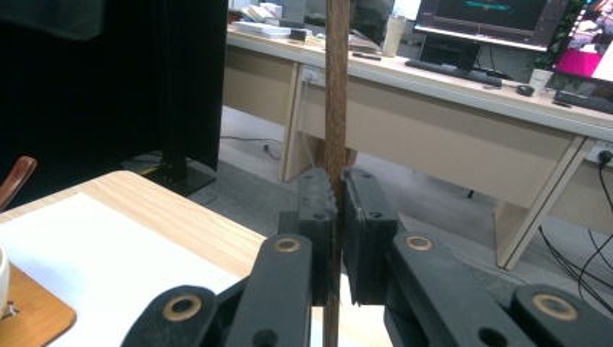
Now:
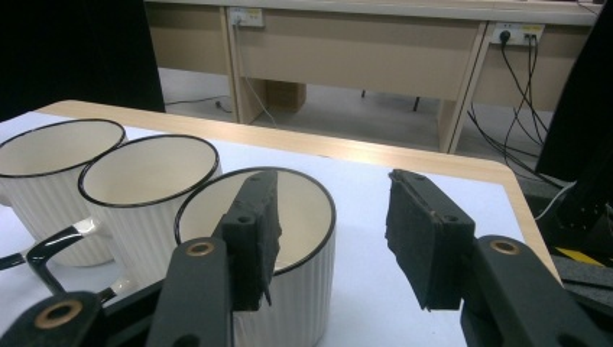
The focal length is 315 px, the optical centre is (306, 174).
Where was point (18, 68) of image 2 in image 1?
[90, 92]
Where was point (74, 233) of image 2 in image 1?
out of view
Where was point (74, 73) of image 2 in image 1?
[140, 101]
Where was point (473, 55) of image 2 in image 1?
[561, 167]
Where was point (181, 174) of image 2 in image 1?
out of view
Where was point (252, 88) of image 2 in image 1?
[305, 142]
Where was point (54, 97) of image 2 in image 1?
[114, 122]
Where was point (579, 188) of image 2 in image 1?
out of view
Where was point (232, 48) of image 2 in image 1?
[296, 102]
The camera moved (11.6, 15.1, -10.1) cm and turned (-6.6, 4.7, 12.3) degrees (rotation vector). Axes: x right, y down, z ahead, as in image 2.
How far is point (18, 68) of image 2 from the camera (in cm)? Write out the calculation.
Same point in image 1: (90, 92)
Lens distortion: small
Without the rotation = (90, 92) rotated by (6.6, -4.7, -12.3) degrees = (24, 102)
Disparity in y = 102 - 68 = 34 px
Pixels from centre = 102 - 174 = -72 px
Depth = (focal length * move down - pixels from centre * move ahead) / disparity = (315 * 15.1 - (-72) * (-10.1)) / 34 = (4756.5 - 727.2) / 34 = 4029.3 / 34 = 118.5 cm
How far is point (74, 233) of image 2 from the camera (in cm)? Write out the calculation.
Same point in image 1: out of view, so can't triangulate
Depth by eye ~ 17.6 cm
